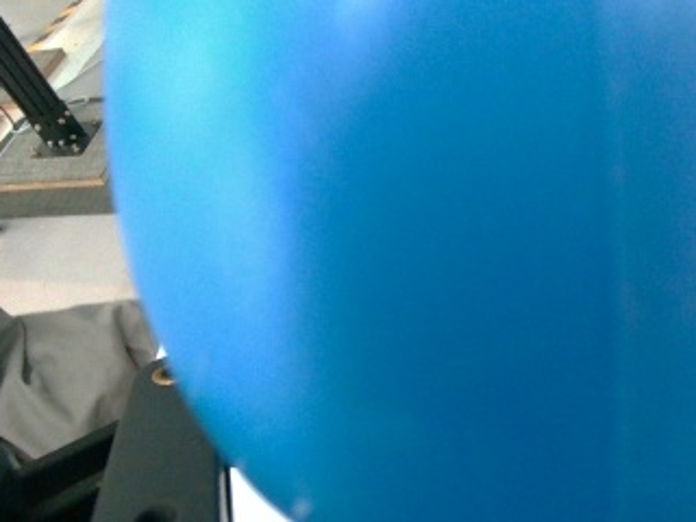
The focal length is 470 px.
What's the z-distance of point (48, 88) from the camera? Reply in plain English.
The depth of point (48, 88) is 1.37 m.
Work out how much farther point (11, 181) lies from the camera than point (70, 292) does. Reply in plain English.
The range offset of point (11, 181) beyond point (70, 292) is 0.25 m.
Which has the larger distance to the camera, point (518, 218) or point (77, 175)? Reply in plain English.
Between point (518, 218) and point (77, 175), the one lying at greater depth is point (77, 175).
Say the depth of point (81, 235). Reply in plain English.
From where the picture was taken, point (81, 235) is about 1.29 m away.
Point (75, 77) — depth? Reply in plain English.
Point (75, 77) is at a depth of 1.79 m.
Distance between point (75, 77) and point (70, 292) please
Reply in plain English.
In the real scene, point (75, 77) and point (70, 292) are separated by 1.03 m, point to point.
